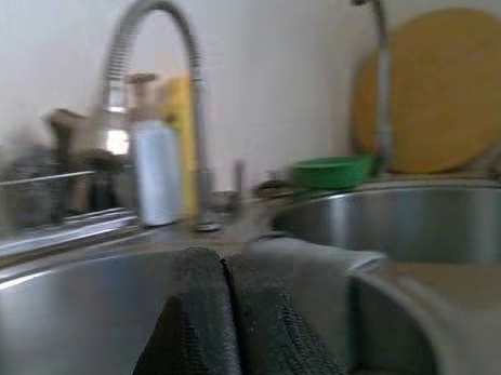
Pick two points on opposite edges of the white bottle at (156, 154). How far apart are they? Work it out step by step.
Real span: about 18.5 cm
Edges: (146, 75), (165, 224)
Apparent span = sqrt((165 - 146)^2 + (224 - 75)^2) = 150 px
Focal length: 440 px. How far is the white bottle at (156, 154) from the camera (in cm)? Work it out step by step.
Distance from the camera = focal length * real span / apparent span = 440 * 18.5 / 150 = 54.3 cm
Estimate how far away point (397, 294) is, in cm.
32.3
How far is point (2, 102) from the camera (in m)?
0.482
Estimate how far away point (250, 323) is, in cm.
6.8
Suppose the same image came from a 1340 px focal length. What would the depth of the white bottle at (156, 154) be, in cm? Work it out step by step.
Distance from the camera = focal length * real span / apparent span = 1340 * 18.5 / 150 = 165.3 cm
